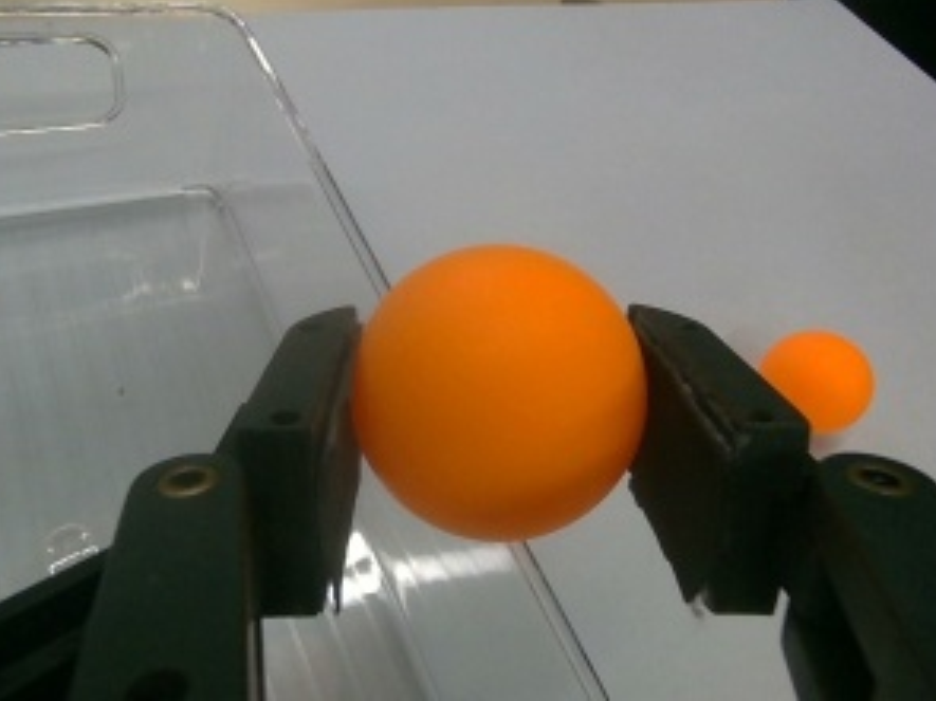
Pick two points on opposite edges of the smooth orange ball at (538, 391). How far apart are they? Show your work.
Actual span ≈ 3.7 cm
Edges: (353, 391), (645, 391)
Apparent span = 645 − 353 = 292 px
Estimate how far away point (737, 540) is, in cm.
7.1
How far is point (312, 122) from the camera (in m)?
0.31
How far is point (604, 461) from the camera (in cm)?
8.2
